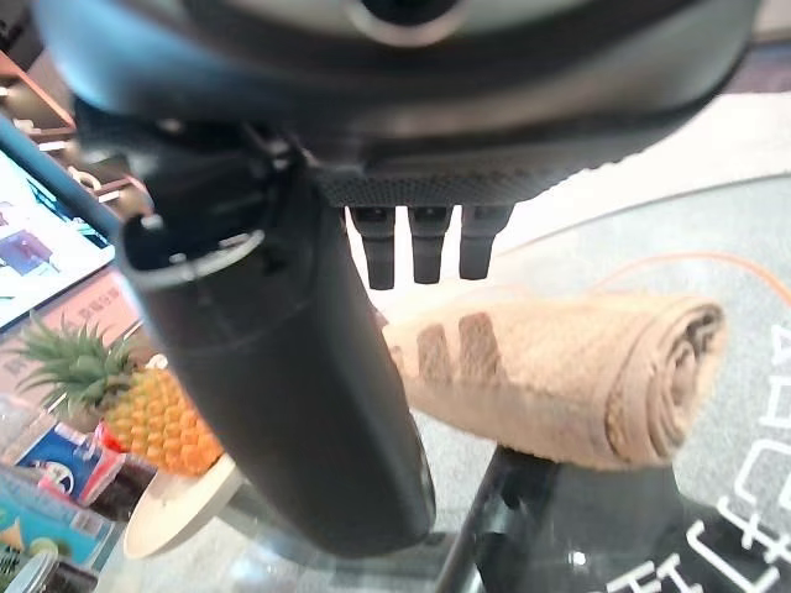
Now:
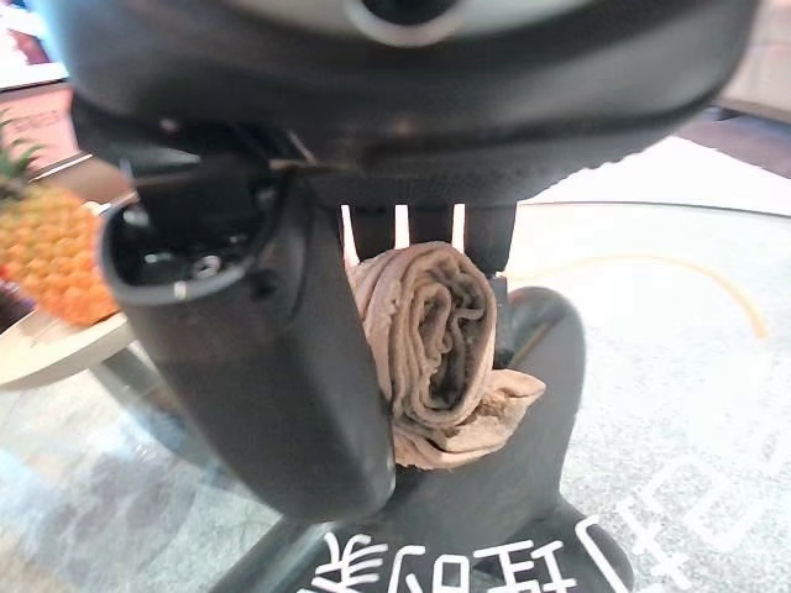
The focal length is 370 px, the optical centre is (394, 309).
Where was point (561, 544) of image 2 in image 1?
[678, 557]
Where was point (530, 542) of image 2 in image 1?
[646, 568]
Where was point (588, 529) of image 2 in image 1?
[699, 537]
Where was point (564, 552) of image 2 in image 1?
[683, 564]
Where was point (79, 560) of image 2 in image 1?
out of view
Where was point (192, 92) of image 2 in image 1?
on the gripper
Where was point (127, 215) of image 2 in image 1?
on the gripper
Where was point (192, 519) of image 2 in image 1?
out of view
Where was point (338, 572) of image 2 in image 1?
out of view
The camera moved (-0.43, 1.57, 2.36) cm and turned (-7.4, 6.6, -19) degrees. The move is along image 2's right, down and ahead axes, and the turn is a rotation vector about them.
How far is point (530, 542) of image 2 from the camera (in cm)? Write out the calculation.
Same point in image 1: (646, 568)
Lens distortion: small
With the camera's turn undone = (646, 568) rotated by (7.4, -6.6, 19) degrees = (496, 543)
Shift in x = 496 - 530 = -34 px
Pixels from centre = 496 - 394 = 102 px
Depth = (focal length * move right - pixels from centre * move ahead) / shift = (370 * (-0.43) - 102 * 2.36) / (-34) = (-159.1 - 240.72) / (-34) = -399.82 / (-34) = 11.8 cm
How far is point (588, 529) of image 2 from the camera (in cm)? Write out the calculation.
Same point in image 1: (699, 537)
Lens distortion: small
With the camera's turn undone = (699, 537) rotated by (7.4, -6.6, 19) degrees = (546, 530)
Shift in x = 546 - 588 = -42 px
Pixels from centre = 546 - 394 = 152 px
Depth = (focal length * move right - pixels from centre * move ahead) / shift = (370 * (-0.43) - 152 * 2.36) / (-42) = (-159.1 - 358.72) / (-42) = -517.82 / (-42) = 12.3 cm
